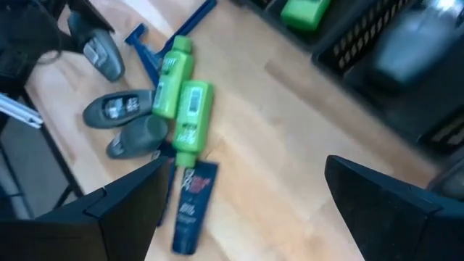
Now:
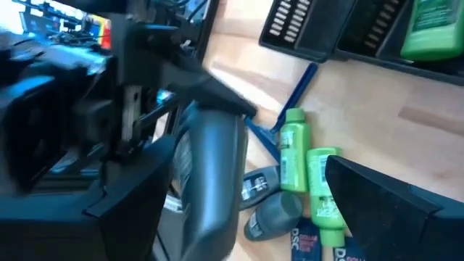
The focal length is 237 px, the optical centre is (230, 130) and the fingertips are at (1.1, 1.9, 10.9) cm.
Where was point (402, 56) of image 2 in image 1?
[280, 17]
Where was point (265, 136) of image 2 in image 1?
[148, 58]
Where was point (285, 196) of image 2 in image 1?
[152, 119]
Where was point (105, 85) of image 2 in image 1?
out of view
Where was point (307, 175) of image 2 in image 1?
[178, 103]
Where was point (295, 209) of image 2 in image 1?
[160, 133]
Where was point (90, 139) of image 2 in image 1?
out of view
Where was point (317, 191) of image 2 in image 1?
[183, 118]
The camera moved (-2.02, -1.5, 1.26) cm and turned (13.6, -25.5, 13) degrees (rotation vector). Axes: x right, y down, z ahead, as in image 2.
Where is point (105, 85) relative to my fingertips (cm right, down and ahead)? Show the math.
Match in image 1: out of view, so can't triangulate
Estimated depth ≈ 12.4 cm
Right of the camera = (x - centre x) · depth / focal length = (105 - 230) · 12.4 / 237 = -6.5 cm
Down from the camera = (y - centre y) · depth / focal length = (85 - 130) · 12.4 / 237 = -2.4 cm
From the fingertips = (right, down, depth) - fingertips = (-6.5, -2.4, 12.4) - (1.1, 1.9, 10.9) = (-7.6, -4.3, 1.5) cm
Between the fingers? no
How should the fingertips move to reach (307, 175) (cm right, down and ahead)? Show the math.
Match in image 1: (178, 103)
Lens distortion: small
Without the rotation = (178, 103) rotated by (-13.6, 25.5, -13) degrees = (287, 160)
Parallax in x = 287 - 307 = -20 px
Pixels from centre = 287 - 230 = 57 px
Depth = (focal length · move right - pixels from centre · move ahead) / parallax = (237 · (-2.02) - 57 · 1.26) / (-20) = (-478.74 - 71.82) / (-20) = -550.56 / (-20) = 27.5 cm
Right of the camera = (x - centre x) · depth / focal length = (307 - 230) · 27.5 / 237 = 8.9 cm
Down from the camera = (y - centre y) · depth / focal length = (175 - 130) · 27.5 / 237 = 5.2 cm
From the fingertips = (right, down, depth) - fingertips = (8.9, 5.2, 27.5) - (1.1, 1.9, 10.9) = (7.8, 3.3, 16.6) cm
Between the fingers? no
